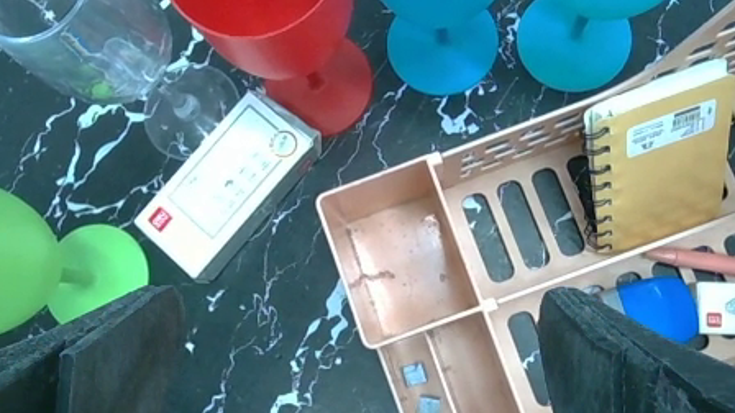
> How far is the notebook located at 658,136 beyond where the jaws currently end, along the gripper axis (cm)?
approx. 17.0 centimetres
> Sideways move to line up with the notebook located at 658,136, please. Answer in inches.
right: 6.1 inches
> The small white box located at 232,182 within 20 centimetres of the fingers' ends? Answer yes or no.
no
